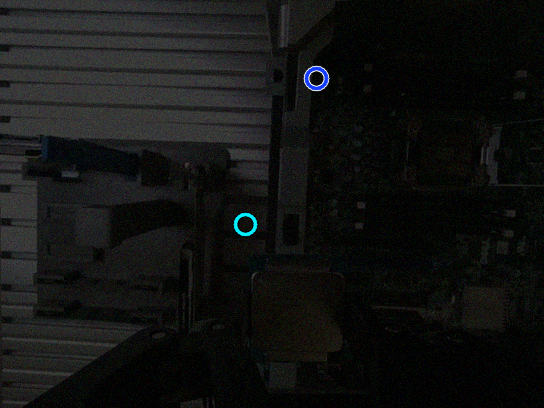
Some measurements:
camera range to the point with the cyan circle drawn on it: 37.8 cm
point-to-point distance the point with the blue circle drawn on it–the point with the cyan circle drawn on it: 17.5 cm
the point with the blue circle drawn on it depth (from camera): 35.0 cm
